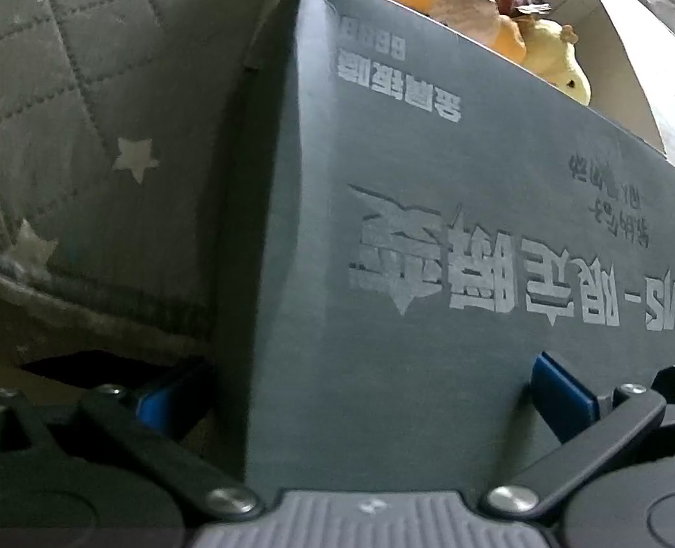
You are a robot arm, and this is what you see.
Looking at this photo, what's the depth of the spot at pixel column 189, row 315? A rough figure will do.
Estimated at 19 cm.
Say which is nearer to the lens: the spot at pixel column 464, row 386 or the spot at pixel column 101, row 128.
It's the spot at pixel column 464, row 386.
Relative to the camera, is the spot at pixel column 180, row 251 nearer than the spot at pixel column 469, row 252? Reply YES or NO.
NO.
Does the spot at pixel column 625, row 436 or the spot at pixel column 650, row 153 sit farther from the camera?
The spot at pixel column 650, row 153.
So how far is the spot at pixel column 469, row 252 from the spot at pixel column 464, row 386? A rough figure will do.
Around 4 cm.
